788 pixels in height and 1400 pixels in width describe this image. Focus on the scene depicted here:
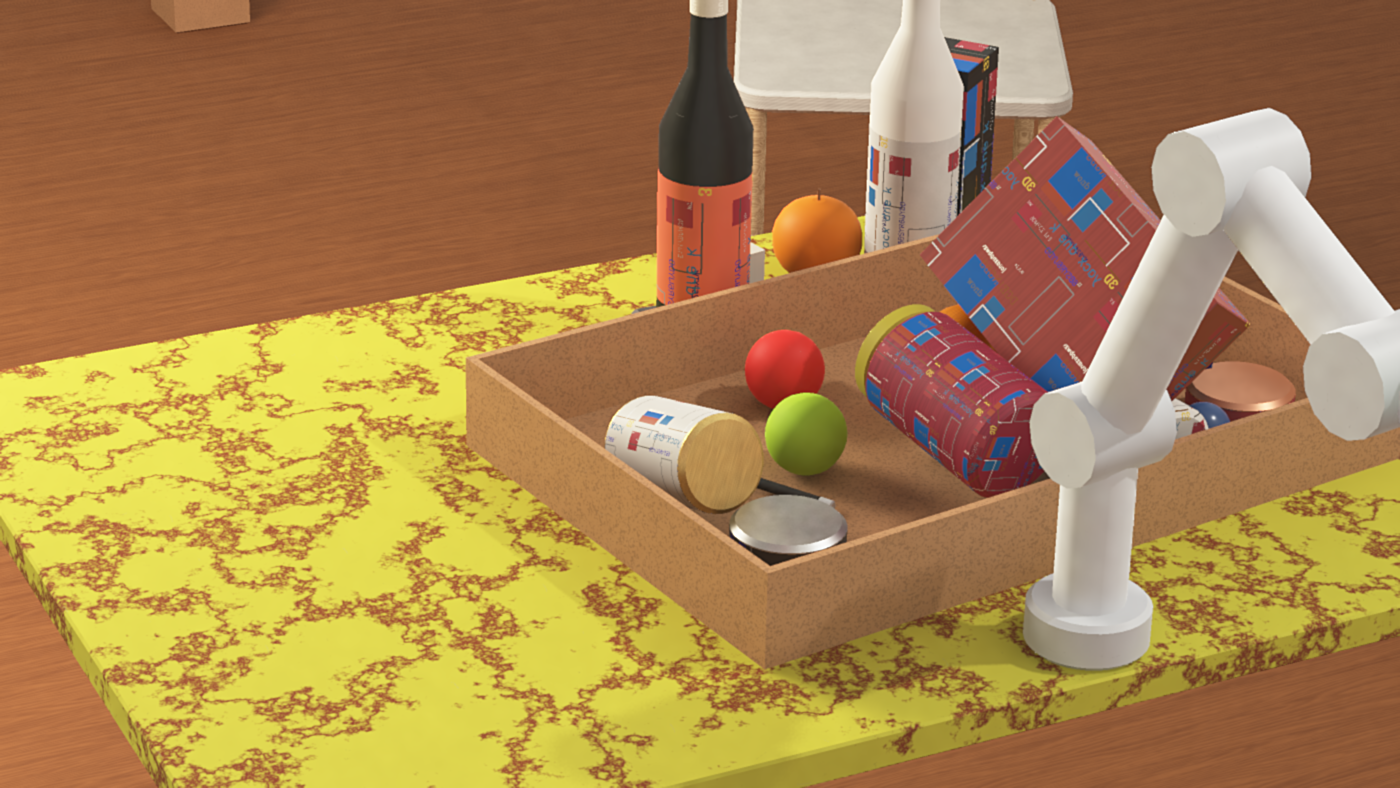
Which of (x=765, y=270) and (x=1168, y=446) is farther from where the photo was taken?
(x=765, y=270)

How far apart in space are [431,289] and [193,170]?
595 millimetres

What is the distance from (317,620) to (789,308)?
1.817ft

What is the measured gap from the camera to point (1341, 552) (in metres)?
2.472

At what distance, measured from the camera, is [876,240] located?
2.829 meters

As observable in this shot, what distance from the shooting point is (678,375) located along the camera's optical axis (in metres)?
2.687

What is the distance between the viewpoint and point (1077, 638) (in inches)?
90.48

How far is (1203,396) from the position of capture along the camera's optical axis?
2620 mm

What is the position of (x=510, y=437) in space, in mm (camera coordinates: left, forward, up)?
(142, 2537, -33)

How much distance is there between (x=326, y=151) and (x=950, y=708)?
3.244 m

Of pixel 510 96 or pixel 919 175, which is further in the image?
pixel 510 96

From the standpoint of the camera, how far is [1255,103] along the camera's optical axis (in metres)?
5.632

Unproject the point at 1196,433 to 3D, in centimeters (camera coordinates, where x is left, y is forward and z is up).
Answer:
(-36.4, 247.5, -2.9)

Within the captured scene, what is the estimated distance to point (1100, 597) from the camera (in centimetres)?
230.3

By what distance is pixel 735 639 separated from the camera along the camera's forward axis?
2.328 meters

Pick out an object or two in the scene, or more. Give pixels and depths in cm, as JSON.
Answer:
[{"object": "can", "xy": [689, 451], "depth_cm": 241.6}, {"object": "jar", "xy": [952, 398], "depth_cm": 242.0}]

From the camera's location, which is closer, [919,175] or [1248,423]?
[1248,423]

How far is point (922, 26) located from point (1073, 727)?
129.5 cm
